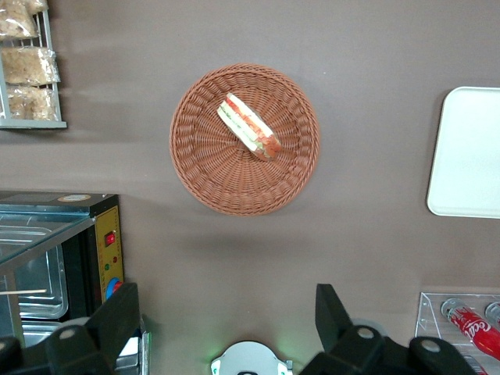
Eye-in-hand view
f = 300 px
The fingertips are fifty centimetres off the tabletop.
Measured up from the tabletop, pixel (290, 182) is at three centimetres.
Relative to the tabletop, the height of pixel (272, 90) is two centimetres.
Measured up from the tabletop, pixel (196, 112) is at two centimetres.
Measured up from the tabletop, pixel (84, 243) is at thirteen centimetres.
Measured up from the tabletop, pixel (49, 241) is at twenty-four centimetres.
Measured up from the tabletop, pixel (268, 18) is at zero centimetres.
